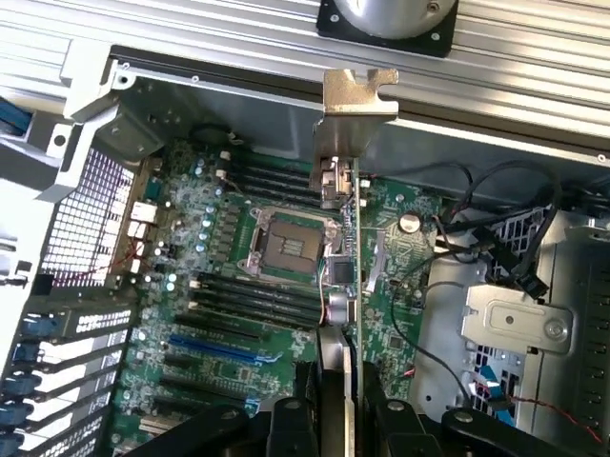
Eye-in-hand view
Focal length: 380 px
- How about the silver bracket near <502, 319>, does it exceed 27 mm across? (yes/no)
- yes
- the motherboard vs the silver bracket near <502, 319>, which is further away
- the motherboard
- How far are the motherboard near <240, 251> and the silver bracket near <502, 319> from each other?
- approximately 248 mm
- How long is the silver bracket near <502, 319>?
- approximately 82 mm
